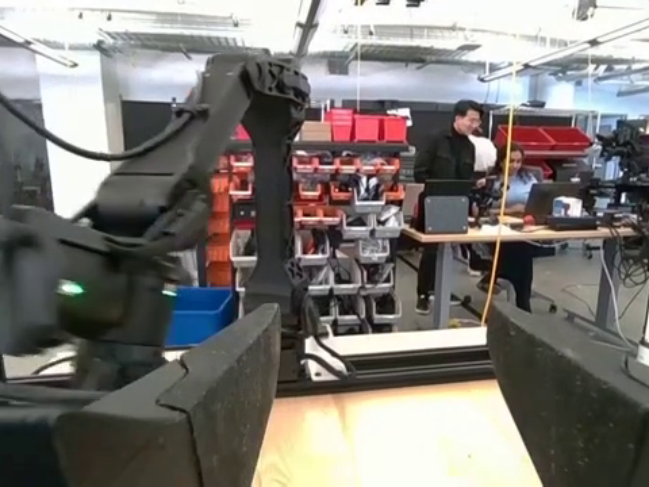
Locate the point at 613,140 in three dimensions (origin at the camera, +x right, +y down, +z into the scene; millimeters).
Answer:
(1407, -504, 2063)

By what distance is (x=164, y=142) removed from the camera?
1.165 ft

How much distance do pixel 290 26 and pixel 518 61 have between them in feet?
8.291

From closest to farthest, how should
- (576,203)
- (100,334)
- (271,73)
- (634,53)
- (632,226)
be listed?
(100,334) → (271,73) → (632,226) → (576,203) → (634,53)

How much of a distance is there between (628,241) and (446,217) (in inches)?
45.64

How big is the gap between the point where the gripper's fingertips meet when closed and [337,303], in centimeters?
217.8

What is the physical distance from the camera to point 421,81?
4.929 metres

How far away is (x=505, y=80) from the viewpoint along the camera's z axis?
194.83 inches

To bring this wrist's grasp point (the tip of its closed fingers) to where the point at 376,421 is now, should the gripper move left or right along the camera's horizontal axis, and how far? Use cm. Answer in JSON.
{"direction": "right", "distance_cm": 4.9}

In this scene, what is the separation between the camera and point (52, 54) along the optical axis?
4664 millimetres

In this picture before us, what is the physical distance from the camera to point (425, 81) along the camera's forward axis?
4932mm

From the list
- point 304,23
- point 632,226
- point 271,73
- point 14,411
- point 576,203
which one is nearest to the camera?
point 14,411

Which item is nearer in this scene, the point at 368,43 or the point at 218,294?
the point at 218,294

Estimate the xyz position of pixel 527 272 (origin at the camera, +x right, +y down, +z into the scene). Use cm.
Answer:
(133.8, 19.1, 281.5)

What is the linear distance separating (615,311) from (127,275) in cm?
310.7

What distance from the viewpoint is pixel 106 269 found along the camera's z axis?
0.266m

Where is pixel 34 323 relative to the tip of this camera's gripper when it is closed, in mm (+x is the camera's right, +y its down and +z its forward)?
(-159, 21, 112)

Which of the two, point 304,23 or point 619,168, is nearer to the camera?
point 619,168

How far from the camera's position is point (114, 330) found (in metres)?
0.278

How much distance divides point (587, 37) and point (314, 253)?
4269 millimetres

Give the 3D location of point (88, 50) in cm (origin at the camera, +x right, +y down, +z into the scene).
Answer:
(-254.3, -207.9, 476.8)

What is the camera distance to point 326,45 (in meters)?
4.685

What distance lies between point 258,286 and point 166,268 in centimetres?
24.0

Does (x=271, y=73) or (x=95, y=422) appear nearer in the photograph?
(x=95, y=422)

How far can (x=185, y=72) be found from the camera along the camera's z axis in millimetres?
4900

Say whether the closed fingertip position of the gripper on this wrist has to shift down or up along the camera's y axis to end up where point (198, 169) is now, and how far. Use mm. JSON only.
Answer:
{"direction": "up", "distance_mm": 75}

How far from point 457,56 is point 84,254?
5.283 metres
